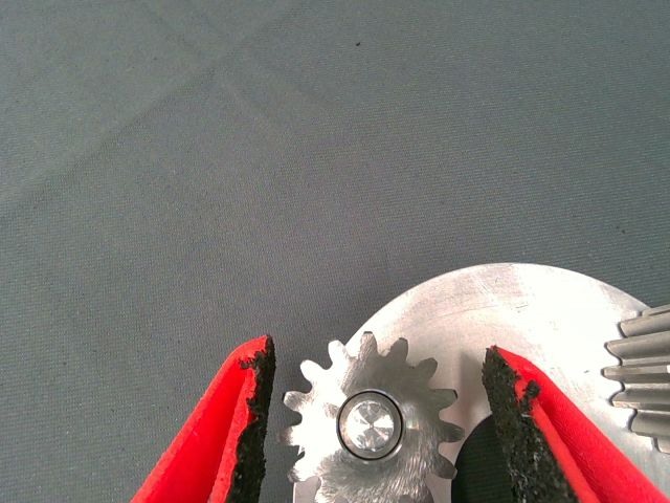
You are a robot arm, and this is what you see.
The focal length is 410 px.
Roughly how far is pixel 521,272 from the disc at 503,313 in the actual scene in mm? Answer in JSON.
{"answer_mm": 15}

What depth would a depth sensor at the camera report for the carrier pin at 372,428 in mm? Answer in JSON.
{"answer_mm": 83}

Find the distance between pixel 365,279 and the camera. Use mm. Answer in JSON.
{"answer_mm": 134}

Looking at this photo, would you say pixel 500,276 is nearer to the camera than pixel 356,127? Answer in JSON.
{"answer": true}

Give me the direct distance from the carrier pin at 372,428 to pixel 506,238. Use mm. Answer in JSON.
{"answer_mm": 85}

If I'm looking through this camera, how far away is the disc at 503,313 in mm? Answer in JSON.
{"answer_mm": 122}

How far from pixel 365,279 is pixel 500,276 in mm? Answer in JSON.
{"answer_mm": 42}

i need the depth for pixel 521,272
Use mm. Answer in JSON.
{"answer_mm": 126}

